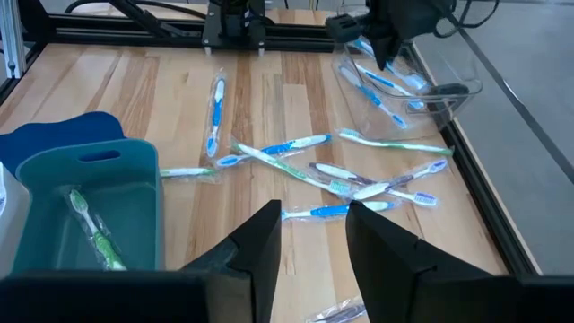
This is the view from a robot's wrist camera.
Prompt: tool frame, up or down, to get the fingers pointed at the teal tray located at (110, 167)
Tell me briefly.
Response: The gripper should go down.

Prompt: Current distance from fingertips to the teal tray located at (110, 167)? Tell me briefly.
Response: It measures 34.4 centimetres.

